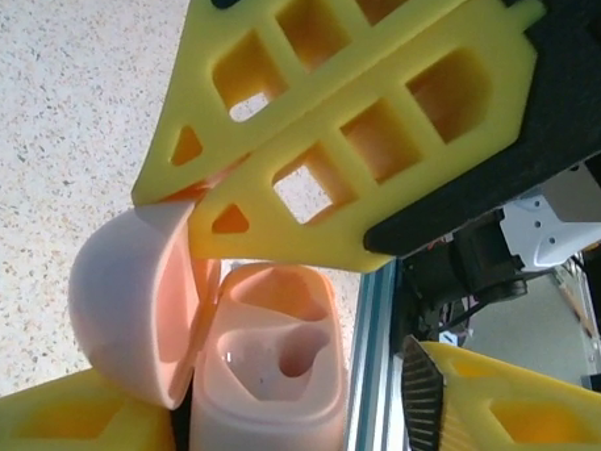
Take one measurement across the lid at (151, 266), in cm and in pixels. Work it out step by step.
True size: about 2.6 cm
Edges: (111, 378), (176, 201)
Size in the image = sqrt((176 - 111)^2 + (378 - 201)^2) = 189 px
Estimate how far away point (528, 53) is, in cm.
6.6
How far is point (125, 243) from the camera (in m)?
0.065
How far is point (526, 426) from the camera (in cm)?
7.0
